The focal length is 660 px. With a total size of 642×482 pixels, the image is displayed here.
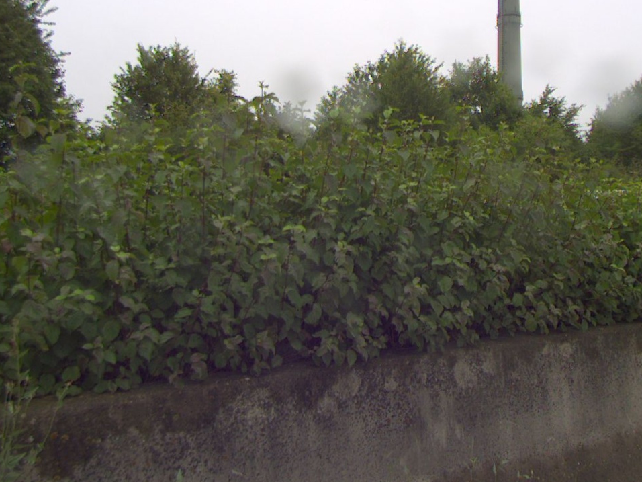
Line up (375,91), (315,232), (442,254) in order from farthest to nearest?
(375,91) → (442,254) → (315,232)

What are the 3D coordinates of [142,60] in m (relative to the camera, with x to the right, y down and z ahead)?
(-8.67, -8.43, 31.63)

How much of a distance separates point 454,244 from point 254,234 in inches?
40.3

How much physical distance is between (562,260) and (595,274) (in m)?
0.16

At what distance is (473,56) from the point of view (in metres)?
43.1

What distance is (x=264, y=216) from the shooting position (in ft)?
9.05

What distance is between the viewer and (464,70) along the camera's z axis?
4338 cm

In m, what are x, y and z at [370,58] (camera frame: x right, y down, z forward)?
(2.89, -10.24, 38.05)

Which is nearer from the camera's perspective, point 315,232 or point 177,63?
point 315,232

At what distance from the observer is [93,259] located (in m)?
2.71

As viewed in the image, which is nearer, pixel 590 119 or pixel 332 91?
pixel 332 91

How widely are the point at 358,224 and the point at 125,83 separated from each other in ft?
102

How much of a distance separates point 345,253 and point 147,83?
99.9ft

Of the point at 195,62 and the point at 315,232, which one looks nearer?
the point at 315,232

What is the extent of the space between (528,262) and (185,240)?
174 cm

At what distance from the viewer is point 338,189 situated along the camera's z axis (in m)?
2.81

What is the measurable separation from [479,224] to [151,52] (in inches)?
1252

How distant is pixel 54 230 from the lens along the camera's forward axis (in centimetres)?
238

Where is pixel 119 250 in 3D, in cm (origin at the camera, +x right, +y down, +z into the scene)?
(-76, 3, 251)

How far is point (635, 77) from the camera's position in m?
46.6

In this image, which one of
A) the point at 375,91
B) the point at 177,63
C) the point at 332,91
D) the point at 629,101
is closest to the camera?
the point at 375,91

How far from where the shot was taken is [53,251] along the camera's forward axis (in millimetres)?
2415

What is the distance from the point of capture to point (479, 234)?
10.6ft
